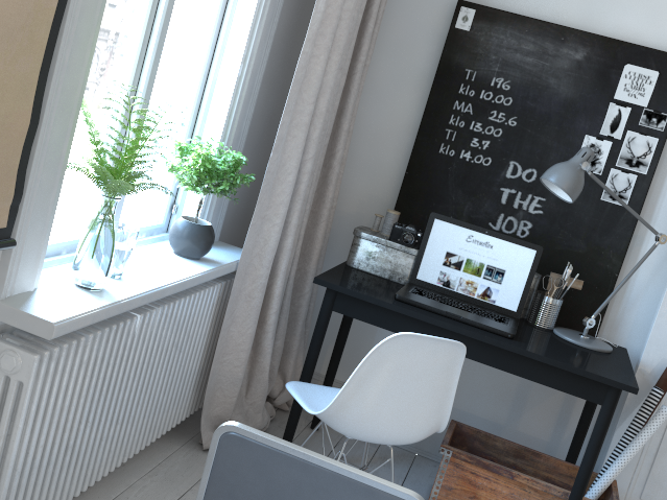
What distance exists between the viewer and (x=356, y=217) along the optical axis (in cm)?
408

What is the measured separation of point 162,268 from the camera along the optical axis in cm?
285

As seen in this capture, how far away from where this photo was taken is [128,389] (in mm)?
2770

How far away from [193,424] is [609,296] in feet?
5.57

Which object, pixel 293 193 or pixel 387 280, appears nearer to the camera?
pixel 293 193

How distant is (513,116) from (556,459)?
54.4 inches

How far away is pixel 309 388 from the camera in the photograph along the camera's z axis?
3134mm

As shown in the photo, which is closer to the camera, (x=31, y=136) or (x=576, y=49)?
(x=31, y=136)

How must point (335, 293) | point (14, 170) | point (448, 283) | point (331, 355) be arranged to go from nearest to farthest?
1. point (14, 170)
2. point (335, 293)
3. point (448, 283)
4. point (331, 355)

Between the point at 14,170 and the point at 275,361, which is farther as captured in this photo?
the point at 275,361

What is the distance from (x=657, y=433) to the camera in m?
3.73

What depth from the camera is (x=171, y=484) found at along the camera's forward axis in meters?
3.13

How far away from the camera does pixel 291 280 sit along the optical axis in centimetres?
367

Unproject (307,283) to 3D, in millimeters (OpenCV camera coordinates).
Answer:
(-109, 137, 3816)

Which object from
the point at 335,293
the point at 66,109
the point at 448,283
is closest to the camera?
the point at 66,109

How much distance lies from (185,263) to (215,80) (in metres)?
0.68

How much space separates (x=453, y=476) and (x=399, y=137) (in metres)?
1.44

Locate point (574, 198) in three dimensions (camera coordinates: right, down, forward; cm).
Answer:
(86, -18, 336)

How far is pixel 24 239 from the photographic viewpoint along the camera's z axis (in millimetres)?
2153

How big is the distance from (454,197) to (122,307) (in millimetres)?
1873

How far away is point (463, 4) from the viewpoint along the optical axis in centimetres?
382

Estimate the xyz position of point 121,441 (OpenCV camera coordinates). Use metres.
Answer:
(-0.66, 0.59, 2.85)

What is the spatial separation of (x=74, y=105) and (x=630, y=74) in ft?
7.79
